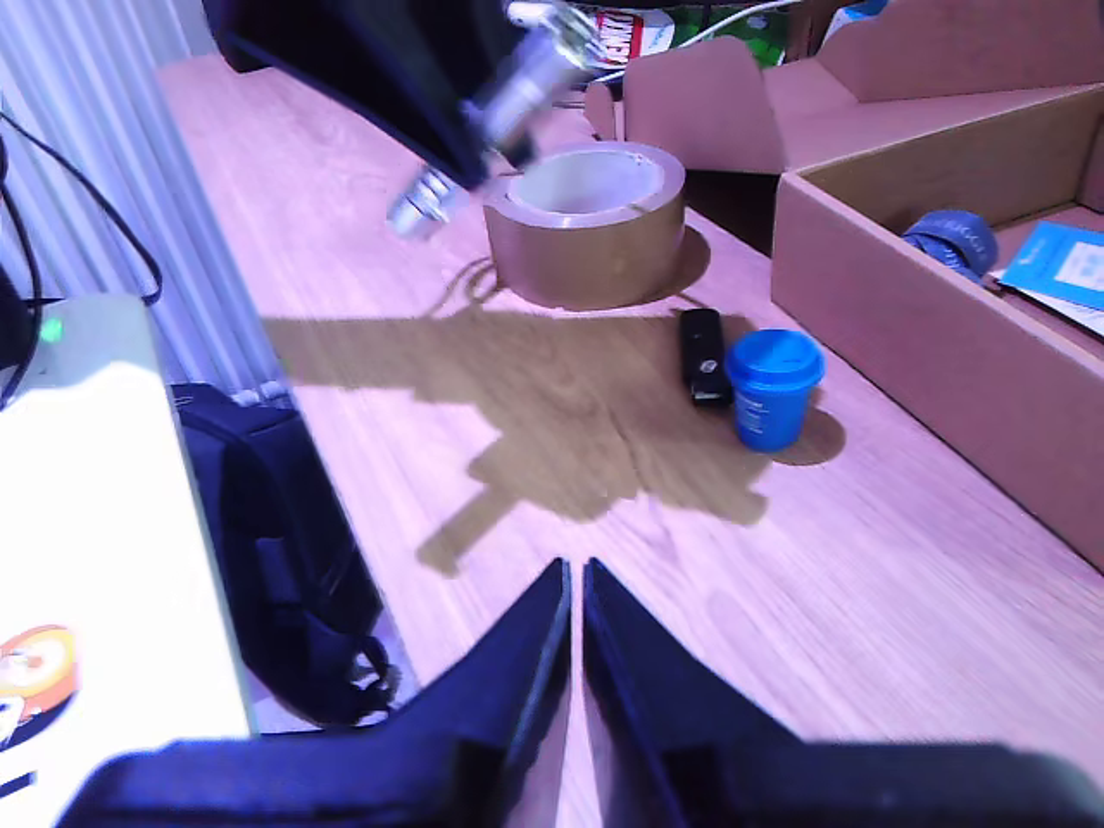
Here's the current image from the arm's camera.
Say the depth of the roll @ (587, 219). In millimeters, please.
388 millimeters
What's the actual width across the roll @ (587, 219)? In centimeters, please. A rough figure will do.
10 centimeters
